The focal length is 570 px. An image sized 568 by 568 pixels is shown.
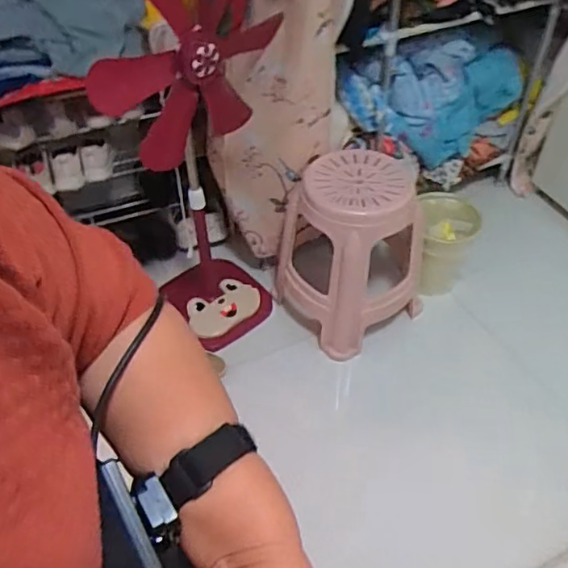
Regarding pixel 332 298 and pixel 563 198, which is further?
pixel 563 198

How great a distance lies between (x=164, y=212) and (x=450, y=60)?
96.7 cm

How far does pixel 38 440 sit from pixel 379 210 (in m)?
1.178

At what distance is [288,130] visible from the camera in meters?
1.431

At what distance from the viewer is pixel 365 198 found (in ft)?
4.551

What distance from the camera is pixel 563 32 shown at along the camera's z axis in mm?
1735

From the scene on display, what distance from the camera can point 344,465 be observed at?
1950 millimetres

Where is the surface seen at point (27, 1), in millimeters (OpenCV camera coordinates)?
(-589, -650, 1319)

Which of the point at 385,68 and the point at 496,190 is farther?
the point at 496,190

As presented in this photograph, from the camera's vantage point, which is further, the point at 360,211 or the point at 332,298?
the point at 332,298

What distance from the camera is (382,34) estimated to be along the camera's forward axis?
4.803 feet

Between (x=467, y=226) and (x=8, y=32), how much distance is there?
1.301 m

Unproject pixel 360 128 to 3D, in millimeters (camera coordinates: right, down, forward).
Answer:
(220, -449, 1657)

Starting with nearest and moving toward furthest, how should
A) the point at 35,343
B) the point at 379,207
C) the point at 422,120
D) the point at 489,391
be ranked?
the point at 35,343, the point at 379,207, the point at 422,120, the point at 489,391

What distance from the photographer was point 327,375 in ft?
5.395

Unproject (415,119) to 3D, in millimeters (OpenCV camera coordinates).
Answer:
(393, -492, 1720)

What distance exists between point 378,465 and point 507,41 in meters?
1.415

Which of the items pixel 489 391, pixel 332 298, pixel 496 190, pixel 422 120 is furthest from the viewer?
pixel 496 190

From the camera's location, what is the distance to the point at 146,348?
1.191 feet

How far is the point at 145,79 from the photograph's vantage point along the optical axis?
41.76 inches

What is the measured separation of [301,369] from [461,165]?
2.905 ft

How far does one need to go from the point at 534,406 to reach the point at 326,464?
70.2cm

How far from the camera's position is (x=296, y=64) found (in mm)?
1303
